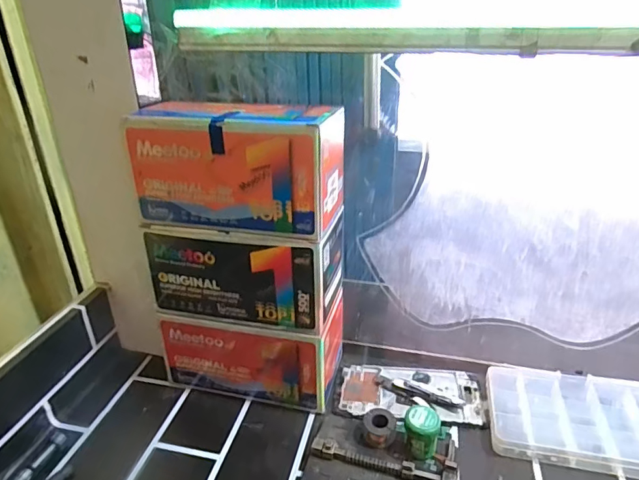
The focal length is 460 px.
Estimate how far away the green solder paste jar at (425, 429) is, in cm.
41.7
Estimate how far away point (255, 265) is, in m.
0.420
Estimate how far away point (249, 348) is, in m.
0.461
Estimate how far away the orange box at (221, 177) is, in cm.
42.2
